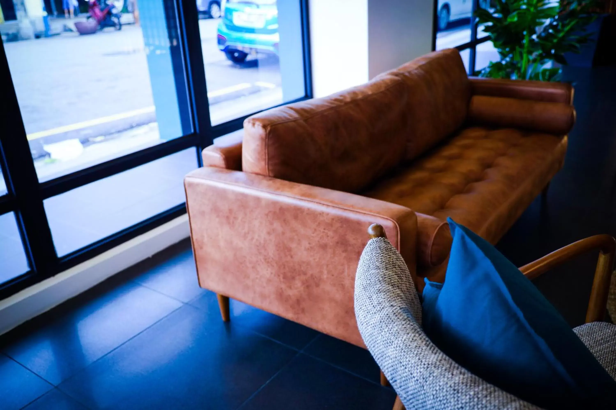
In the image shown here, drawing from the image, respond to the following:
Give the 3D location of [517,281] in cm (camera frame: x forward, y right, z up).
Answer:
(83, 33, -12)

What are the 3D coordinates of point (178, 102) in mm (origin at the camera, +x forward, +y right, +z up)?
(3094, -762, 603)

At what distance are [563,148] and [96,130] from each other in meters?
2.59

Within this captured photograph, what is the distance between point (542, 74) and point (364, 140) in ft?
8.66

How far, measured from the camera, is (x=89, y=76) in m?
2.67

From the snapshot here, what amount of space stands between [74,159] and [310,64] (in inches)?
73.3

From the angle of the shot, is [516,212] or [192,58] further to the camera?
[192,58]

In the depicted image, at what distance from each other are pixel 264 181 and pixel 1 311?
50.9 inches

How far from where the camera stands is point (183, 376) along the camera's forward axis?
6.33 ft

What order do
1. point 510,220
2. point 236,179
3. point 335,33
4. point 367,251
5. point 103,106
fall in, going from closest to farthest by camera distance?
1. point 367,251
2. point 236,179
3. point 510,220
4. point 103,106
5. point 335,33

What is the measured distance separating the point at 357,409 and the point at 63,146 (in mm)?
1871

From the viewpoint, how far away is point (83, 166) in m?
2.58

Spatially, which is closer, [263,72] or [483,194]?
[483,194]

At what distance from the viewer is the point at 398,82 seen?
8.34ft

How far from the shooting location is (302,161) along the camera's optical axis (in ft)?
6.41

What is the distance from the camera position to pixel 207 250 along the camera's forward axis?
2.07 m

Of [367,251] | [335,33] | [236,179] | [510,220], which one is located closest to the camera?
[367,251]

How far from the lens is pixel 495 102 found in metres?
3.18

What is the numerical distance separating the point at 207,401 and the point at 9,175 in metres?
1.29

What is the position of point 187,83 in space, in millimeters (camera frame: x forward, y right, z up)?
(2977, -679, 690)

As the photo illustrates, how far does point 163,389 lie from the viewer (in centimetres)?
187

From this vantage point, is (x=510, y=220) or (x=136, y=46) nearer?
(x=510, y=220)

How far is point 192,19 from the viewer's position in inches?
114
